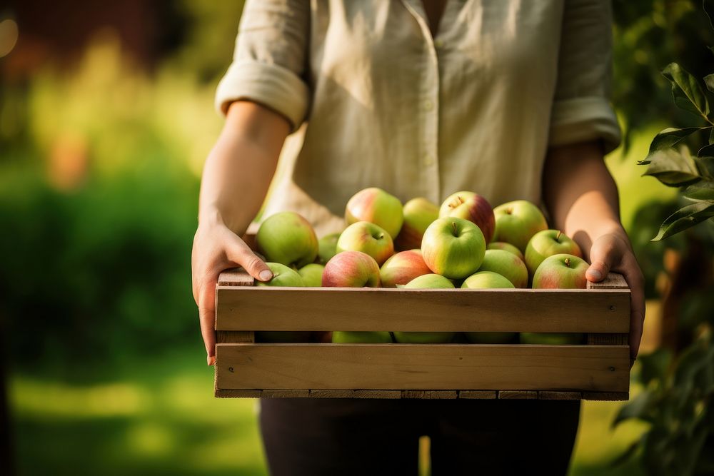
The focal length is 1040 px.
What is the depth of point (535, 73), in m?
1.390
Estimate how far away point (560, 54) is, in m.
1.462
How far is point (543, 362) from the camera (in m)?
1.150
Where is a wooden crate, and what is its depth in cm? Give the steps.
Position in the image: (421, 360)
Edge pixels: (218, 340), (627, 343)
Apparent size = √((627 - 218)² + (343 - 340)²) = 409 px
Real size ≈ 44.9 cm
Distance = focal length · real size / apparent size = 1040 · 44.9 / 409 = 114.2 cm
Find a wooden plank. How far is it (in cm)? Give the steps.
Position in the image: (421, 367)
Edge pixels: (218, 364), (627, 367)
Apparent size = √((627 - 218)² + (367 - 364)²) = 409 px
Real size ≈ 45.1 cm
Distance = focal length · real size / apparent size = 1040 · 45.1 / 409 = 114.7 cm
